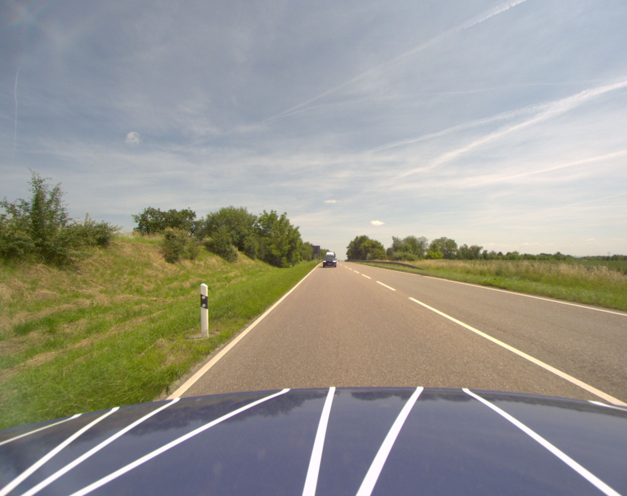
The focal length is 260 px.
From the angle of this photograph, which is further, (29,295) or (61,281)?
(61,281)

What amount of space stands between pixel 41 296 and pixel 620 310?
47.8 ft

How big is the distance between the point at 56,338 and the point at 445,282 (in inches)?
572

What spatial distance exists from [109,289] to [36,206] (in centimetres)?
310

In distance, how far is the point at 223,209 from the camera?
37634 millimetres

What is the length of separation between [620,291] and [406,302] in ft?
22.2

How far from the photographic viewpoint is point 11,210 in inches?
336

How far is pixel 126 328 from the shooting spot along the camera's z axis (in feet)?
23.8

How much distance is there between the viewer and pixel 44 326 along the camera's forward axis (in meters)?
6.23

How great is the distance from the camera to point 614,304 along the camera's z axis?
605 centimetres

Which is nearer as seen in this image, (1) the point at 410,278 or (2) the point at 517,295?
(2) the point at 517,295

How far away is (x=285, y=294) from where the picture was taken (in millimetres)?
11431

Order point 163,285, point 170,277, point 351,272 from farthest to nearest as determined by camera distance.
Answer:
point 351,272 → point 170,277 → point 163,285

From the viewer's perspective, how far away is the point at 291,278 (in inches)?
662

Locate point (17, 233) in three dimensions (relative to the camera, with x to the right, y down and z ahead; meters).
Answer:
(-7.54, -0.35, 7.26)

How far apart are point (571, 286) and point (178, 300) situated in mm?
15294

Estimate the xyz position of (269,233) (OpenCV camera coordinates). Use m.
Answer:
(-6.29, -2.11, 38.82)

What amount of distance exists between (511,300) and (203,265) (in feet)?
53.6

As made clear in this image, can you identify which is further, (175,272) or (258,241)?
(258,241)

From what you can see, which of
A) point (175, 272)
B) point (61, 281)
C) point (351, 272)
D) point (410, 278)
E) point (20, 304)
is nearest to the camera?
point (20, 304)

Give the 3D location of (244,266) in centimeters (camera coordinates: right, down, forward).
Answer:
(-606, 170, 2375)

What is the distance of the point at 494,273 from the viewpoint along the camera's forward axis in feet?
44.9

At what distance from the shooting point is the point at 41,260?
8.46m
